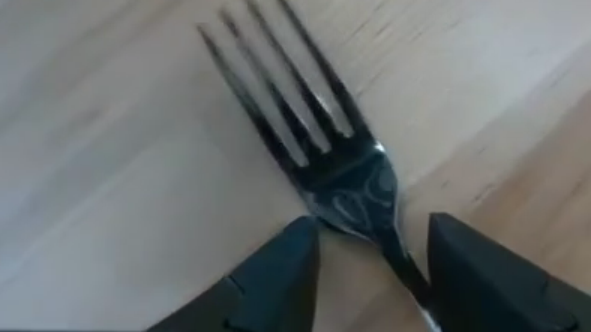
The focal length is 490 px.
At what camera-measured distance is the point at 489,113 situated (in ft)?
0.315

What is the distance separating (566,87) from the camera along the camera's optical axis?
9.5cm

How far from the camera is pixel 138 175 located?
0.100 meters

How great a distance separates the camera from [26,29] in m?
0.099

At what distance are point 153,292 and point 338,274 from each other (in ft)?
0.124

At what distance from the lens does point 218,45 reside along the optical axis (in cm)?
9.8

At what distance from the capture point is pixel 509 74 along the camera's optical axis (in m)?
0.095

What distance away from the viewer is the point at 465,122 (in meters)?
0.096

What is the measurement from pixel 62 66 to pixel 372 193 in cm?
6.7

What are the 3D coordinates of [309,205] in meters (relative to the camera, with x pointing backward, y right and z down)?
(-0.099, 0.003, 0.008)

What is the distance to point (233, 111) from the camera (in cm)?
9.8

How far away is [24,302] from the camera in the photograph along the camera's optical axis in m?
0.104

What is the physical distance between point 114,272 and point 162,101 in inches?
1.42

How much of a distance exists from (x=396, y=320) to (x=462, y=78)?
0.051 m

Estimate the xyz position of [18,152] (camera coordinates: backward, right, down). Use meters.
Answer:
(-0.101, -0.055, -0.003)

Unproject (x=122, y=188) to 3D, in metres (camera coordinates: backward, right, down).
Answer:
(-0.101, -0.035, 0.004)

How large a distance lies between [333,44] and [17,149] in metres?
0.067

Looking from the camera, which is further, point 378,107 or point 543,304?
point 378,107

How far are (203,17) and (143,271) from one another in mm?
52

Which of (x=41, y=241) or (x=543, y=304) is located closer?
(x=543, y=304)

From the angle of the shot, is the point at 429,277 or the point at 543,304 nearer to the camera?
the point at 543,304
